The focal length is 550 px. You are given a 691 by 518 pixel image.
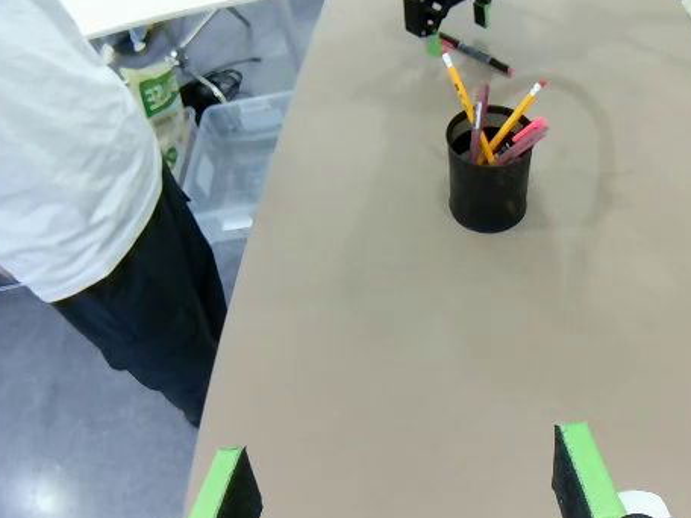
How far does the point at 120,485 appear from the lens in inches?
55.29

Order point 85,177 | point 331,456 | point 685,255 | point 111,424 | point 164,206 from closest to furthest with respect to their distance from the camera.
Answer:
point 331,456
point 685,255
point 85,177
point 164,206
point 111,424

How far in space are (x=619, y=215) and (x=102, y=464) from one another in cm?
151.8

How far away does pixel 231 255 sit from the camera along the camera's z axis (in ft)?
5.82

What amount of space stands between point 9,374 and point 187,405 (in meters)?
1.07

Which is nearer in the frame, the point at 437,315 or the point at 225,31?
the point at 437,315

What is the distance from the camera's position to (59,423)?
5.091 ft

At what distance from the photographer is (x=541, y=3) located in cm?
76.5

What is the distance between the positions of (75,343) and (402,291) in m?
1.56

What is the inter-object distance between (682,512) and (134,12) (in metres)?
1.20

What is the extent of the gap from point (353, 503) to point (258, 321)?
0.660ft

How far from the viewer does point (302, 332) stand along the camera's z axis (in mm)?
521

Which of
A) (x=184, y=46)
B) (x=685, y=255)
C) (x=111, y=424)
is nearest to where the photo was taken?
(x=685, y=255)

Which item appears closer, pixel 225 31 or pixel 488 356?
pixel 488 356

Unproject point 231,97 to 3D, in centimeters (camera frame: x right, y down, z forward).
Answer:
(-50.0, -69.5, 227.9)

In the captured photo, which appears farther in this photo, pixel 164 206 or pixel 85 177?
pixel 164 206

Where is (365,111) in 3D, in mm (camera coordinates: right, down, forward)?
(24, -186, 677)

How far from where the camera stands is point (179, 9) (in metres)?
0.95

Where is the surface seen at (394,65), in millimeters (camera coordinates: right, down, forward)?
(63, -266, 723)

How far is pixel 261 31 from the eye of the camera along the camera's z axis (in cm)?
256.9

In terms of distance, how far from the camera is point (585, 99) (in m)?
0.63

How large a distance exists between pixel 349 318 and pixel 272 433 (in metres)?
0.13

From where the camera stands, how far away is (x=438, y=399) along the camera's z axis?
459 millimetres
